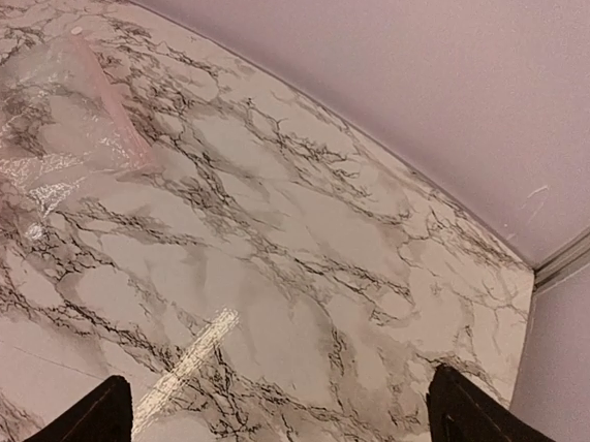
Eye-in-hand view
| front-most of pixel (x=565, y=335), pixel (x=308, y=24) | pixel (x=565, y=335) |
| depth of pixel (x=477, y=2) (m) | 0.311 |
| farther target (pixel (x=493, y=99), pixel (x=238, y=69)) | pixel (x=238, y=69) |
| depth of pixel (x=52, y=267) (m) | 0.250 |
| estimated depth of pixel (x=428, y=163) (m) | 0.472 |
